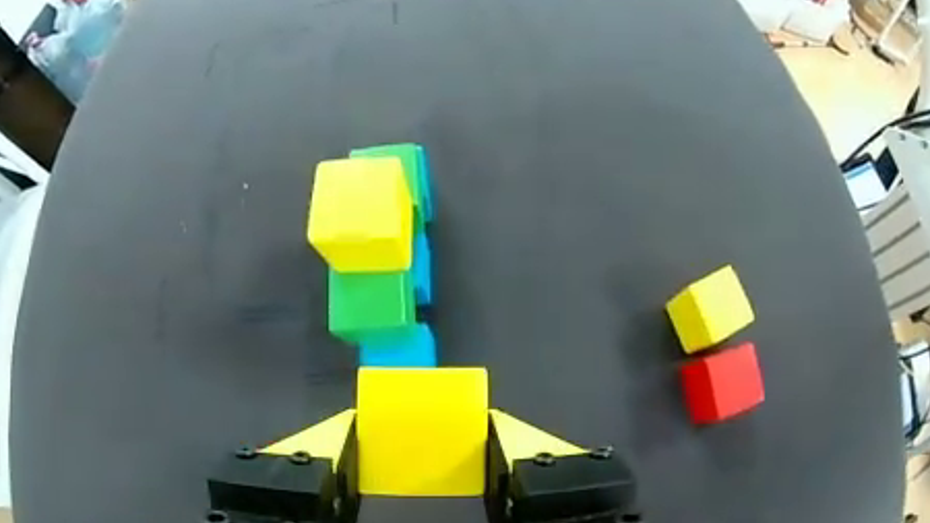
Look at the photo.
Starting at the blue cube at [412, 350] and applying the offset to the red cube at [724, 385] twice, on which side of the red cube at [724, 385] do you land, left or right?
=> Right.
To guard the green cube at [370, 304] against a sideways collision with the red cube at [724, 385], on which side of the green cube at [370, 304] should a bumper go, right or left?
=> Right.
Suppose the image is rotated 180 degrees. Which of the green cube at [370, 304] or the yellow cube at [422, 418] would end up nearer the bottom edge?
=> The green cube.
